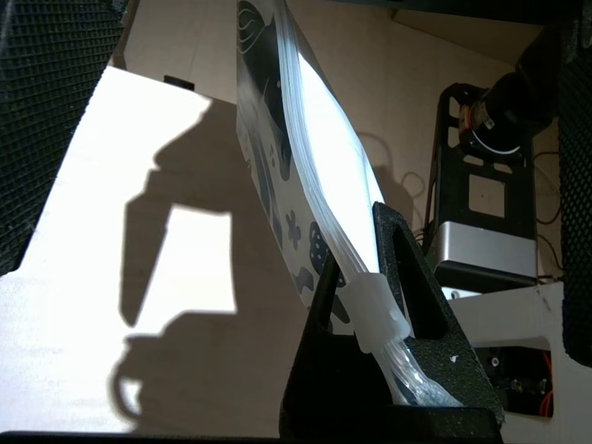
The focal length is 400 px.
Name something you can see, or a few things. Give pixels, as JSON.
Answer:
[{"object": "white slider", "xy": [375, 309]}]

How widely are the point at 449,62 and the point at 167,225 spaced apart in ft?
4.771

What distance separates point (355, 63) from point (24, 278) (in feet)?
4.264

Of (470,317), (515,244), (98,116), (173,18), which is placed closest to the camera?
(98,116)

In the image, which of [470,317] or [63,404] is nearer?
[63,404]

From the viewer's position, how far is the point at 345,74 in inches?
52.63

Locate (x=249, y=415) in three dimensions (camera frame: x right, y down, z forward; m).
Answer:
(-0.029, 0.122, 0.253)

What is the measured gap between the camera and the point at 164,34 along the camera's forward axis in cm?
122.1

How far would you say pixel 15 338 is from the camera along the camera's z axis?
23.9cm

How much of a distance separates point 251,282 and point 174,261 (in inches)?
2.05

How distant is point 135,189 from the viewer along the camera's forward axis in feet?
0.912

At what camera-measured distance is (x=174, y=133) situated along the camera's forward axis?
0.296m

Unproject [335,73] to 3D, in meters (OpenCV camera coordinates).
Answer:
(0.129, -0.495, 1.328)

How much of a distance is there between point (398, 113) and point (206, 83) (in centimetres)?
62.4

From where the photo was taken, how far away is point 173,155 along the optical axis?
291mm

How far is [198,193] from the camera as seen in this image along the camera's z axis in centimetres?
28.7

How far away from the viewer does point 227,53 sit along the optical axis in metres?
1.253

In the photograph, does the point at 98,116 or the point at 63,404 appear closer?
the point at 63,404
